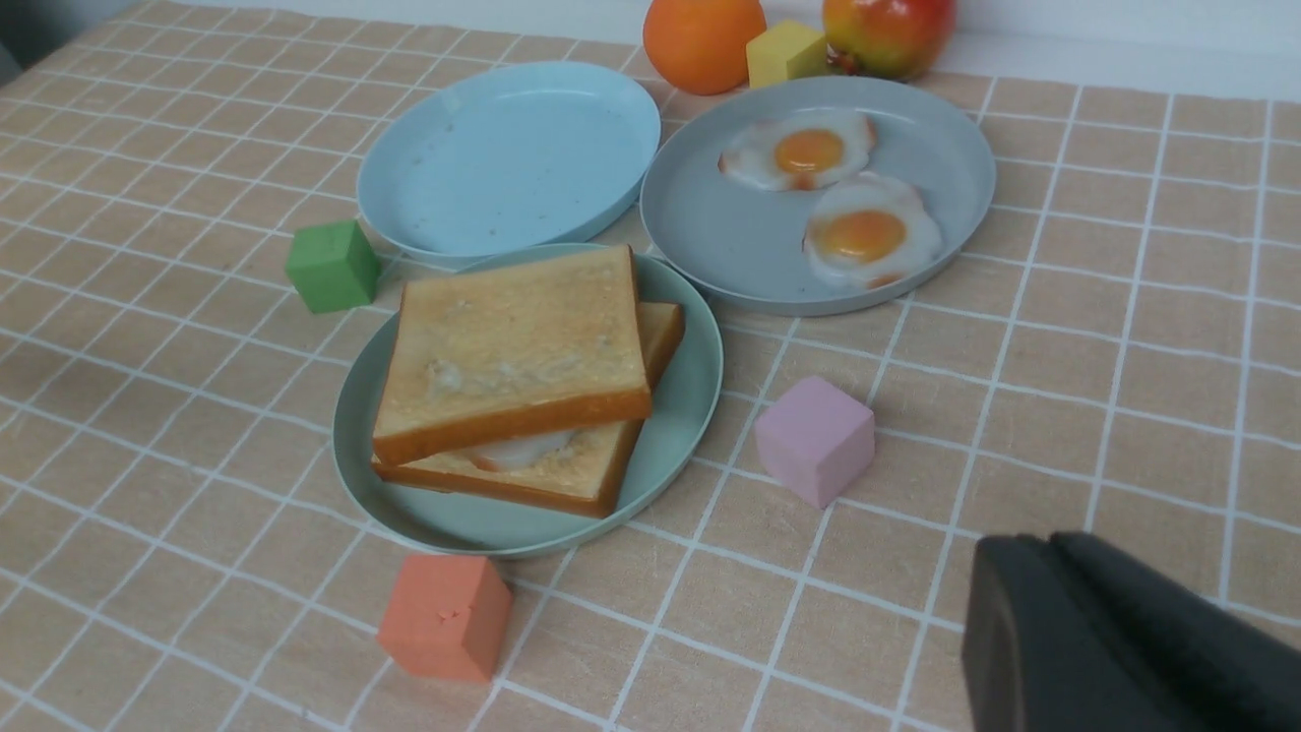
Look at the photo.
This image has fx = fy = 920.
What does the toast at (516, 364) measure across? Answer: About 11.4 centimeters
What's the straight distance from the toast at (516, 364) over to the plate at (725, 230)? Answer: About 15.8 centimeters
